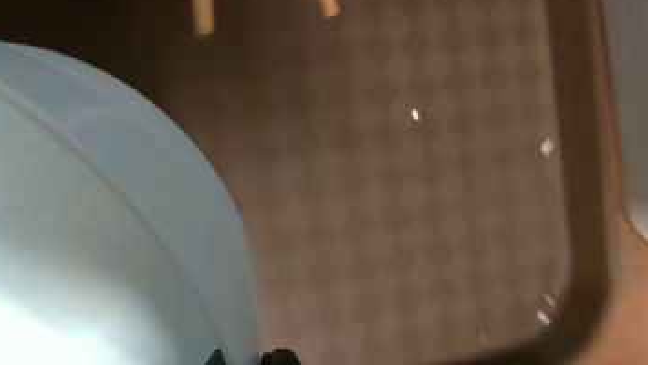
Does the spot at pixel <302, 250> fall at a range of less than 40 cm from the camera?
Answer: yes
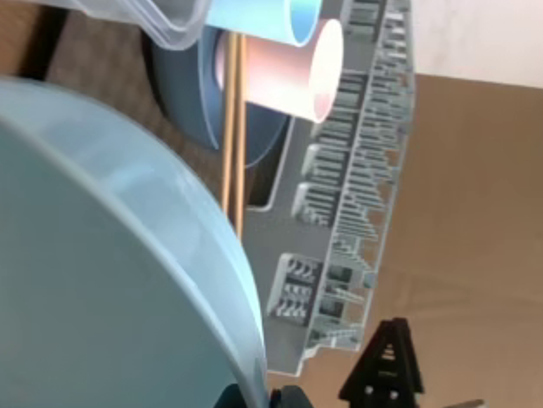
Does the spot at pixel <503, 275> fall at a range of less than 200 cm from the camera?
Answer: yes
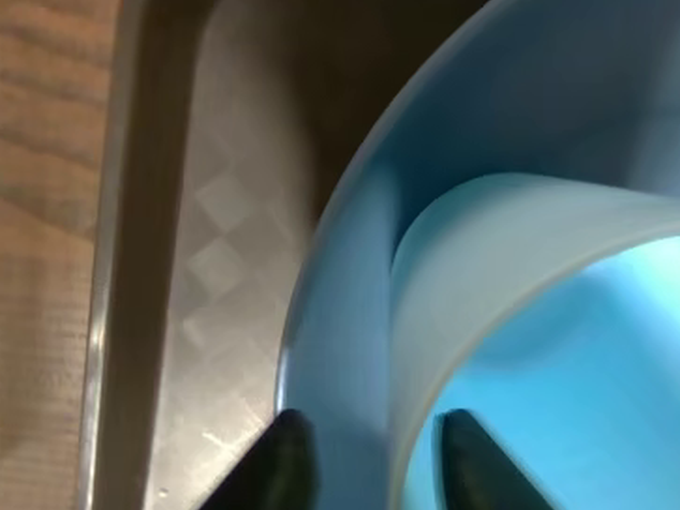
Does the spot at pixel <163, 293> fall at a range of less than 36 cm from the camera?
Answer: yes
